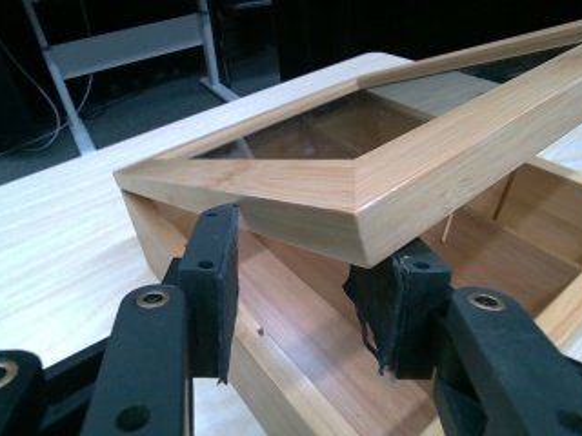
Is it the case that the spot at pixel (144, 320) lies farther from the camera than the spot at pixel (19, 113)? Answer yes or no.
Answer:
no
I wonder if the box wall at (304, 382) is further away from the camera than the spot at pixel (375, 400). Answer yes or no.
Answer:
no
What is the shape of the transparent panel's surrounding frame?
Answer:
The surrounding frame is rectangular.
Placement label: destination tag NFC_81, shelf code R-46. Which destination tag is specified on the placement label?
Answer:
The tag is NFC_81.
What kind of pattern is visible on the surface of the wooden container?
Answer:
The surface displays a fine, linear wood grain.
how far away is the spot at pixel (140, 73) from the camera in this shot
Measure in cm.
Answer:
Maybe 237.1 cm.
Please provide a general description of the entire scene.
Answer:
A wooden box with divided compartments and a raised, clear-paneled lid rests on a pale tabletop. Two black gripper fingers are positioned near a corner of the lid. A light-coloured metal frame and some cables are visible in the dark background.
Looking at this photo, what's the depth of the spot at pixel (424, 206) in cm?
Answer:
That's 8.9 cm.
